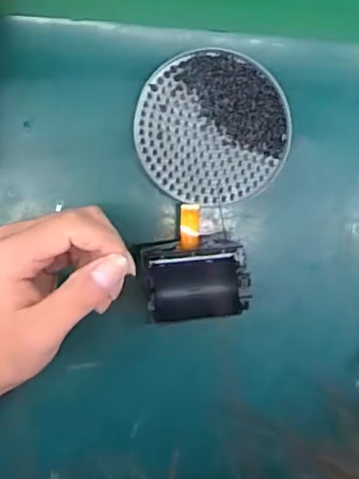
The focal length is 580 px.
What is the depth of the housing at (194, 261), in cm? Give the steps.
Endpoints: (189, 204), (189, 320)
Actual size ≈ 8.5 cm
Apparent size = 320 − 204 = 116 px
Depth = focal length × actual size ÷ apparent size = 580 × 8.5 ÷ 116 = 42.5 cm
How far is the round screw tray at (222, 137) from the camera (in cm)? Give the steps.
Endpoints: (133, 127), (291, 127)
Actual size ≈ 11.9 cm
Apparent size = 291 − 133 = 158 px
Depth = focal length × actual size ÷ apparent size = 580 × 11.9 ÷ 158 = 43.7 cm
